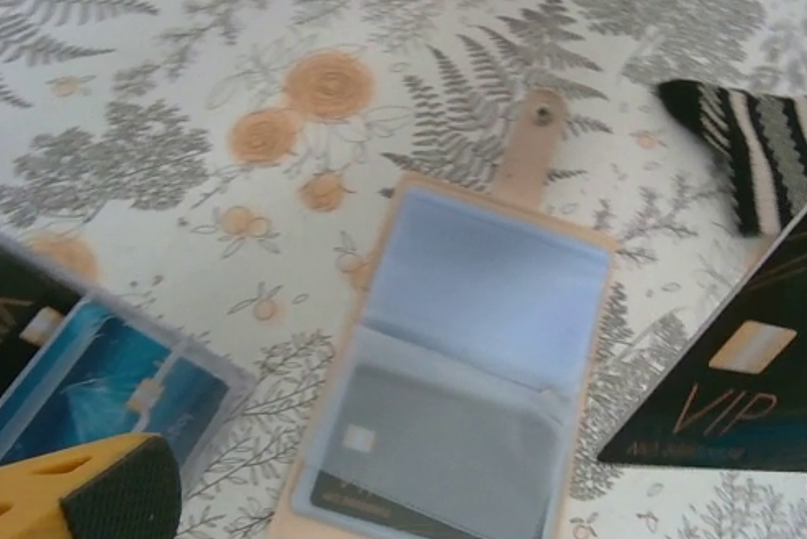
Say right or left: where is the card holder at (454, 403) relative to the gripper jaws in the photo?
Left

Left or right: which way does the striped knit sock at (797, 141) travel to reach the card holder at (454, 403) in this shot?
Left

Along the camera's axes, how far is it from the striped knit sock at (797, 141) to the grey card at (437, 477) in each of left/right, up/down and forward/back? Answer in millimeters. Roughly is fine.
Left: 179 mm, down: 138 mm, back: 86 mm

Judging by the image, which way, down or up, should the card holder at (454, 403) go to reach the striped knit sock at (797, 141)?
Up

